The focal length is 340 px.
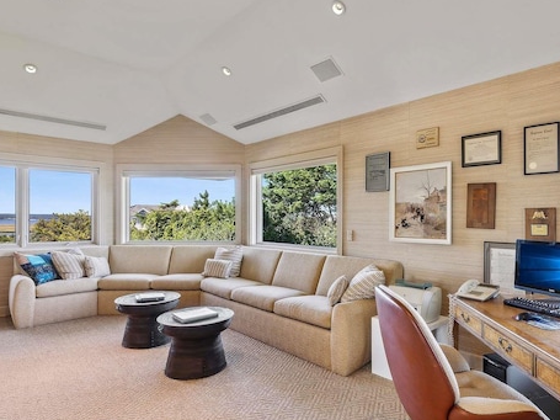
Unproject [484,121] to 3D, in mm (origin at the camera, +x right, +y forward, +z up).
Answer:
(1775, 2822, 764)

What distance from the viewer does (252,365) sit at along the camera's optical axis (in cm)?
306

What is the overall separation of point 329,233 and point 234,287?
4.59 feet

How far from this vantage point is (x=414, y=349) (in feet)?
3.94

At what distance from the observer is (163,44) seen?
386 centimetres

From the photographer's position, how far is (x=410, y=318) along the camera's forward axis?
1206mm

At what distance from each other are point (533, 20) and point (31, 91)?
5121mm

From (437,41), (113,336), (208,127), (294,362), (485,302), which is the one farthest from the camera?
(208,127)

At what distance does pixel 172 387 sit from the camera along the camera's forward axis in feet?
8.86

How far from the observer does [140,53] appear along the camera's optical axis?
160 inches

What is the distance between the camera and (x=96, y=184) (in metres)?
5.77

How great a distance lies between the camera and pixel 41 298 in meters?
4.42

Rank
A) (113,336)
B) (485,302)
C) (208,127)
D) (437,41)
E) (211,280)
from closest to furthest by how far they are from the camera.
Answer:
(485,302) < (437,41) < (113,336) < (211,280) < (208,127)

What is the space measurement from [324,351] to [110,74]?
13.3 ft

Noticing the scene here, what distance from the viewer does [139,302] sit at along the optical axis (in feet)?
11.8

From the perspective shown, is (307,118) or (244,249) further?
(244,249)

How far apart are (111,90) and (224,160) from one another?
1.76 meters

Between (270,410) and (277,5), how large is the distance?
315 centimetres

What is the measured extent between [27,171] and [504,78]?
6.01 m

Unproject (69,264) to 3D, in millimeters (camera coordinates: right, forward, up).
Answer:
(-2747, 4789, -731)

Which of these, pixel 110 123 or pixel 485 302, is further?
pixel 110 123

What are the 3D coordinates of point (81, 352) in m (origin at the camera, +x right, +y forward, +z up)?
(-1.92, 3.49, -1.41)

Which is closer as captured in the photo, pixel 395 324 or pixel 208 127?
pixel 395 324
